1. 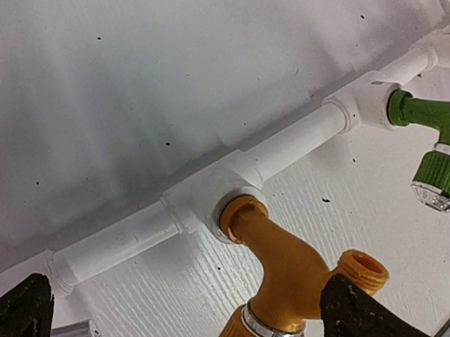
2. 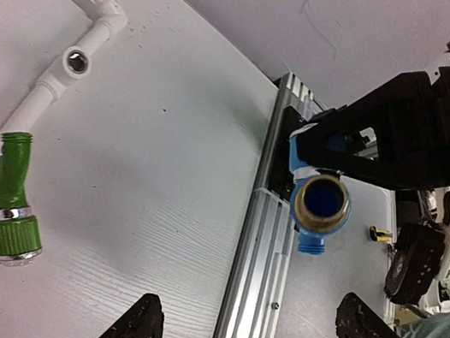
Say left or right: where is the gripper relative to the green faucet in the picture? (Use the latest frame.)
right

